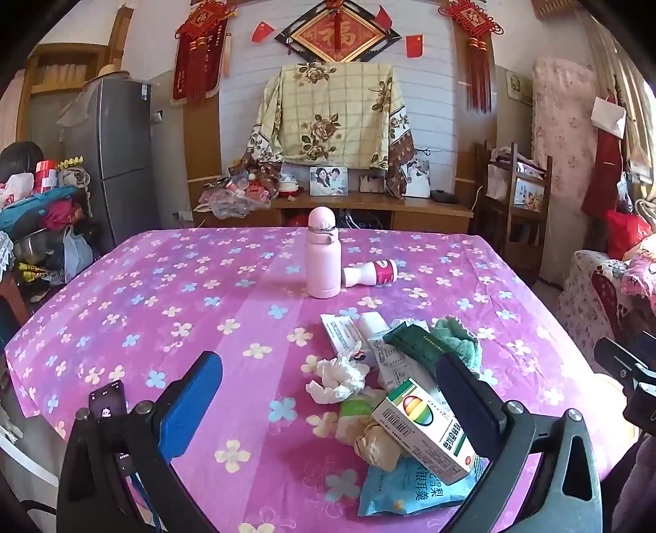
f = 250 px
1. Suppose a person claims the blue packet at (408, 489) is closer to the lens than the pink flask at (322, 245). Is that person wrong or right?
Right
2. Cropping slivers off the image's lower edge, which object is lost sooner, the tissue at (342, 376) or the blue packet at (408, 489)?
The blue packet
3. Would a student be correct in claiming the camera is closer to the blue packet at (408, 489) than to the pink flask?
Yes
